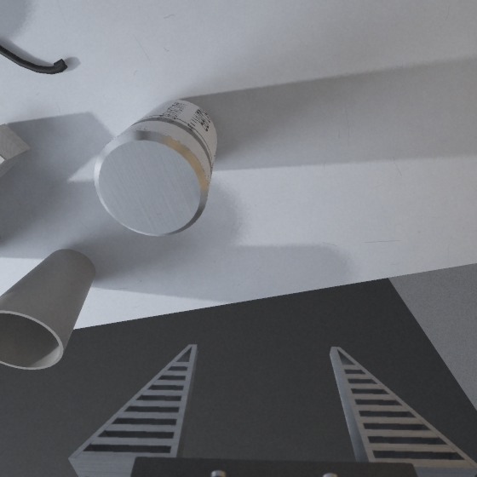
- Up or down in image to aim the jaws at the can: Up.
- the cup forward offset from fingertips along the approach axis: 3.9 inches.
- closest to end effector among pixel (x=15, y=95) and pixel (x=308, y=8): Pixel (x=308, y=8).
